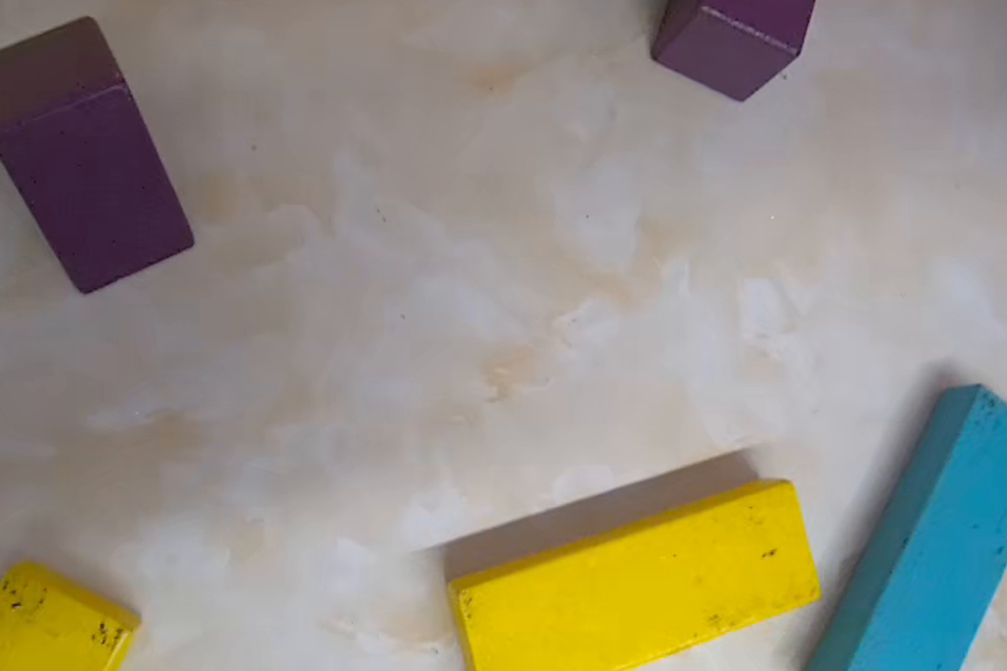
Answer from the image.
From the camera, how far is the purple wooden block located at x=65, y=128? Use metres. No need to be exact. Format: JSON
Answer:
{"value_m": 0.18}
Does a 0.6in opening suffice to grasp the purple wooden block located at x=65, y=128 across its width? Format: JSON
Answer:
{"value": false}
